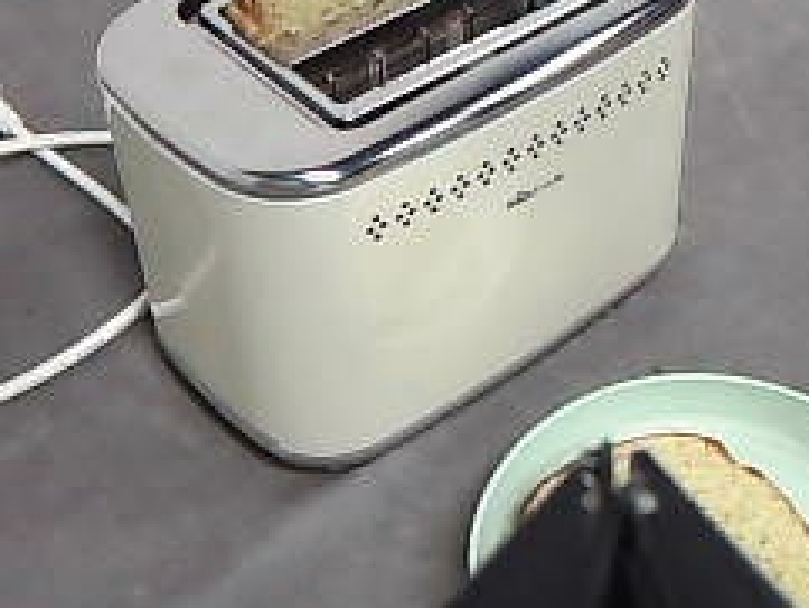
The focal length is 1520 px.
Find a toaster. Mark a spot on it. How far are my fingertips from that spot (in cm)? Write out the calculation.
Where the fingertips would meet: at (614, 501), depth ≈ 13.3 cm
Toaster: at (384, 216), depth ≈ 58.3 cm
Forward = object depth - fingertip depth = 58.3 - 13.3 = 45.0 cm
Right of the fingertips ≈ -8.9 cm
Down from the fingertips ≈ -1.8 cm
Distance = √(forward² + right² + down²) = √(45.0² + (-8.9)² + (-1.8)²) = 45.9 cm
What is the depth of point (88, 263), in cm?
78.0
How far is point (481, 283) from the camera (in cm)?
65.1
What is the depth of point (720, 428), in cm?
68.6
